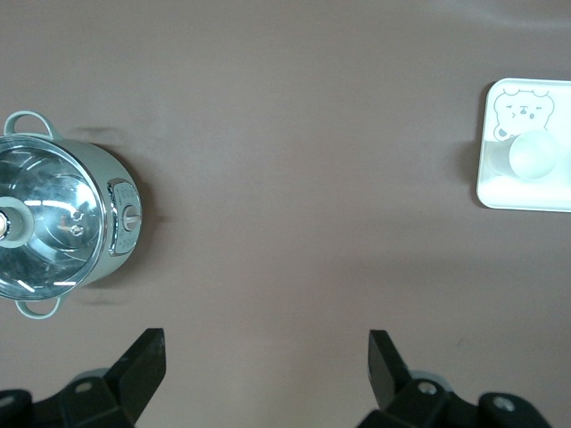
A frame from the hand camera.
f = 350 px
estimated 3D distance, the spot at pixel x=447, y=303 to the spot at pixel x=357, y=399 ... 25.0 centimetres
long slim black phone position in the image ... no long slim black phone in view
spatial distance the spot at pixel x=126, y=207 to the spot at pixel x=549, y=134 ... 67.9 centimetres
